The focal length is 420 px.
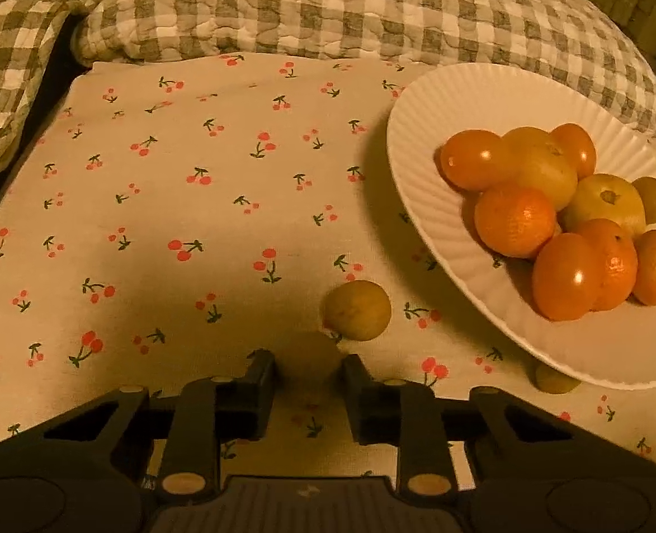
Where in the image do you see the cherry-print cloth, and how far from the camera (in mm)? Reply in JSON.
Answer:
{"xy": [152, 220], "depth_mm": 191}

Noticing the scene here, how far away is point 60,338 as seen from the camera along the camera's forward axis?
15.5 centimetres

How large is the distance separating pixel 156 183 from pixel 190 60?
109mm

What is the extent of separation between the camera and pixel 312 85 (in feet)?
0.798

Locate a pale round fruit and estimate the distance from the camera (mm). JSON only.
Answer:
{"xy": [306, 357], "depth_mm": 146}

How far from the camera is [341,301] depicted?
16.2 centimetres

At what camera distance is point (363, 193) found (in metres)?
0.212

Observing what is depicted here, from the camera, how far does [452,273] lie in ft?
0.463

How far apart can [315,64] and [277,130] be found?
7.4cm

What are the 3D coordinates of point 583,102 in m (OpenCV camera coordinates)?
(0.175, -0.111, 0.228)

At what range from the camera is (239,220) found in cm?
19.6

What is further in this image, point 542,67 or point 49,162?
point 542,67

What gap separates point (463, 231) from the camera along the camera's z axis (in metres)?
0.172

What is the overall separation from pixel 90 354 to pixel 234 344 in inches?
2.50

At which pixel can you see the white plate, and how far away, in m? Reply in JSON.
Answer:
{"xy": [409, 147], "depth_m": 0.181}

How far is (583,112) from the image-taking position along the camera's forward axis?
0.228 m

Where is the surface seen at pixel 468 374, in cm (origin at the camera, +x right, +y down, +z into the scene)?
(6.2, 4.7, 17.0)

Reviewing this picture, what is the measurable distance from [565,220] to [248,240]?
6.46 inches

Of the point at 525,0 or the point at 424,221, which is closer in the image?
the point at 424,221

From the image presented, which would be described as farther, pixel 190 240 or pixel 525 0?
pixel 525 0
